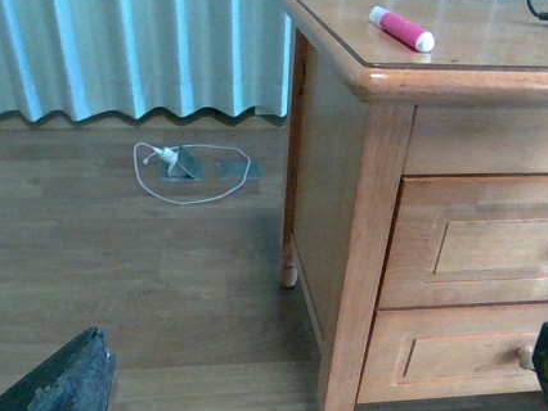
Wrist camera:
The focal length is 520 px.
Q1. Distance the end effector must still advance to come level with the drawer at column 476, row 239 in inches?
A1. 13.5 inches

Q2. For alignment with the drawer at column 476, row 239, what lateral step should the arm take in inches?
A2. Right 7.5 inches

